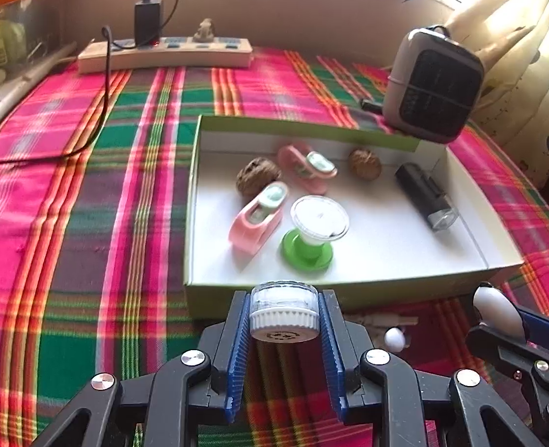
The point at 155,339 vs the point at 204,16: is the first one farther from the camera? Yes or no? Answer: no
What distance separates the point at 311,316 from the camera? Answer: about 10 centimetres
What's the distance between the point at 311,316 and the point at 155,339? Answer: about 9 centimetres
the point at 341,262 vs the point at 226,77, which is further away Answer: the point at 226,77
